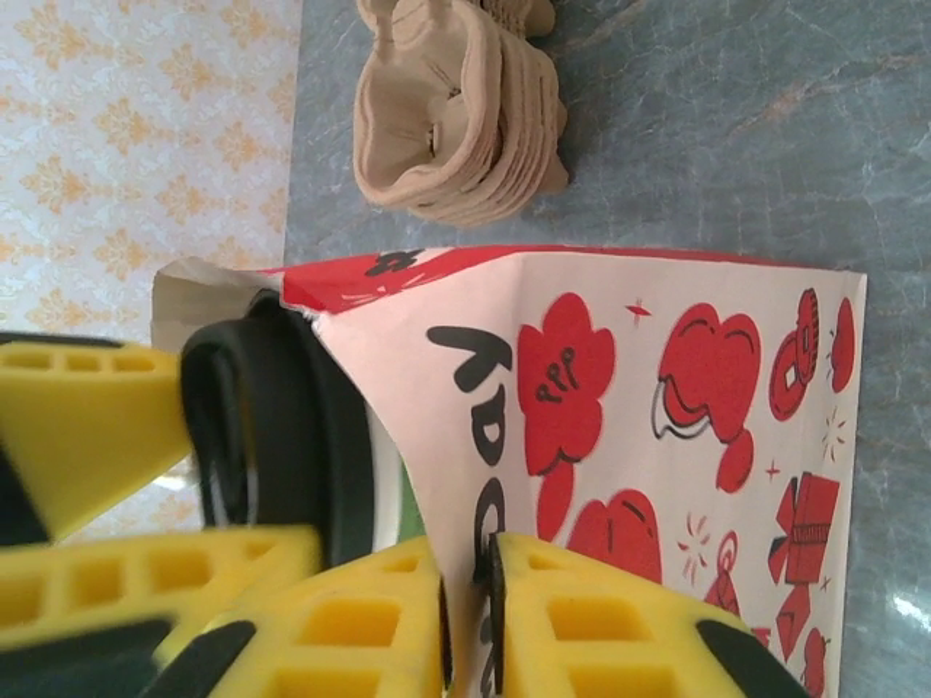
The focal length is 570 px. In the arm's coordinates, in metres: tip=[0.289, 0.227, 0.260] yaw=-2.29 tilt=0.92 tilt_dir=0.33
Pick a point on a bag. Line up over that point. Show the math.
Bag: at (637, 407)
Where the gripper would land: (473, 558)
Error right in the image ≈ -0.010 m, ignoring height (the point only appears right of the landing spot because of the viewpoint)
Error up in the image ≈ 0.018 m
Image right, in the arm's axes = (cos(yaw), sin(yaw)) = (cos(-2.29), sin(-2.29)) = (-0.659, -0.752)
Image up, in the arm's axes = (-sin(yaw), cos(yaw)) = (0.752, -0.659)
Move = error right × image right + error up × image up = -0.010 × (-0.659, -0.752) + 0.018 × (0.752, -0.659) = (0.020, -0.004) m
Goal = tip + move = (0.289, 0.227) + (0.020, -0.004) = (0.309, 0.223) m
Distance to move = √(0.020² + (-0.004)²) = 0.02040 m
Lined up before moving (within 0.02 m)? 0.02040 ≥ 0.02, so no
